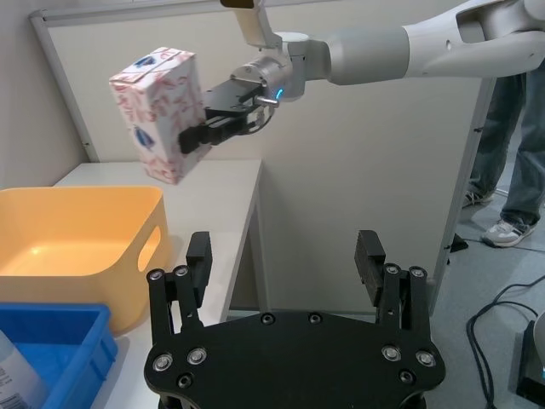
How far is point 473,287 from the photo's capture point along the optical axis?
142.1 cm

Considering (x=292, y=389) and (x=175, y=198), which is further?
(x=175, y=198)

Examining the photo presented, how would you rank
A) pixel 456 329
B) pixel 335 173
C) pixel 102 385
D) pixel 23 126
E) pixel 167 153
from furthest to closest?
1. pixel 456 329
2. pixel 335 173
3. pixel 23 126
4. pixel 102 385
5. pixel 167 153

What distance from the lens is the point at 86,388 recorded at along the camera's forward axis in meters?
0.36

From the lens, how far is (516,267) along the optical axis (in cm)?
151.3

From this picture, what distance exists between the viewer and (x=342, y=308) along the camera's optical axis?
1.19 meters

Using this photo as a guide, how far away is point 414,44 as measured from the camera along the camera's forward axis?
0.42m

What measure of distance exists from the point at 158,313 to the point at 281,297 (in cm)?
107.6

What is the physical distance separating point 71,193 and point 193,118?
29.4cm

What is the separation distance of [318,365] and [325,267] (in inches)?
38.99

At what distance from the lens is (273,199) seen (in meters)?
0.95

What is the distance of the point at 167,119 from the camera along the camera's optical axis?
0.939 ft

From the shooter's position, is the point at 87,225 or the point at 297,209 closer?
the point at 87,225

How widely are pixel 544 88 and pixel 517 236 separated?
2.403 ft

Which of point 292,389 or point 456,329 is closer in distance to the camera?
point 292,389

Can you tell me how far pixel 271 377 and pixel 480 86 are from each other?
0.84 meters

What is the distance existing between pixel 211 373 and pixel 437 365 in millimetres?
77

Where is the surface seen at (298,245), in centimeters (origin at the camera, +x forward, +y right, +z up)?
(103.6, 8.3, -12.7)

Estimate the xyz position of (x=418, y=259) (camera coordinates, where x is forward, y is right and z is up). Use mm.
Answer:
(1038, 457, -170)

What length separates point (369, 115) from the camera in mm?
792

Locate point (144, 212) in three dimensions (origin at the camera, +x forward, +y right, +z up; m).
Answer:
(0.504, -0.192, -0.012)

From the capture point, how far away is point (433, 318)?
50.81 inches

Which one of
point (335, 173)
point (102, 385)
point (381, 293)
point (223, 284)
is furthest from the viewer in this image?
point (335, 173)
